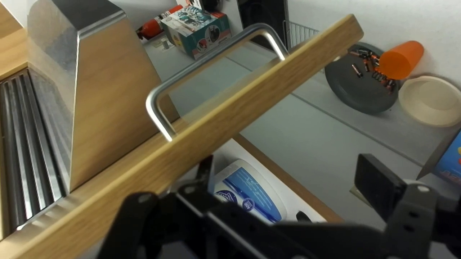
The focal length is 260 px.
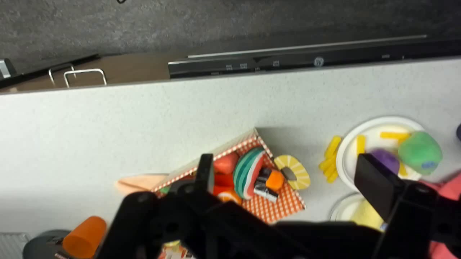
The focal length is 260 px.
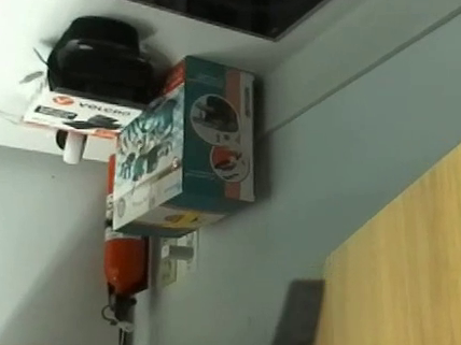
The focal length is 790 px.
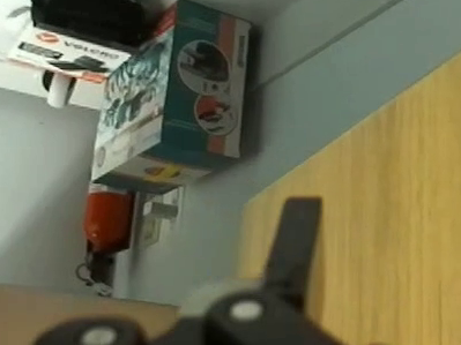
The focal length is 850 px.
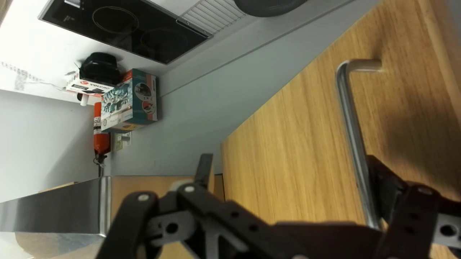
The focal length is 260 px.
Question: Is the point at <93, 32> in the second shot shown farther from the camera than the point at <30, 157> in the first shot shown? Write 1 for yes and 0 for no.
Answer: 1

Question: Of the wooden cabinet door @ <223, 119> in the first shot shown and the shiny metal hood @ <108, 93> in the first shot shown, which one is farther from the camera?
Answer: the shiny metal hood

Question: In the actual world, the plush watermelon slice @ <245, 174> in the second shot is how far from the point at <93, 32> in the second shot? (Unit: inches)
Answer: 48.5 inches

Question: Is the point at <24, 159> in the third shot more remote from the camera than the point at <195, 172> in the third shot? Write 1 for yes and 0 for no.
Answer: 1

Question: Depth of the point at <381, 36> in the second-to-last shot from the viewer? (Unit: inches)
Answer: 43.3 inches

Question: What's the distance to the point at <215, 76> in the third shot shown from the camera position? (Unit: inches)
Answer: 53.6 inches

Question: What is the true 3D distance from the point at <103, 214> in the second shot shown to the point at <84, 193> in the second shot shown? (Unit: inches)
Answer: 3.1 inches

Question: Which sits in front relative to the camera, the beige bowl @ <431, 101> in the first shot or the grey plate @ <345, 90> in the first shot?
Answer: the beige bowl

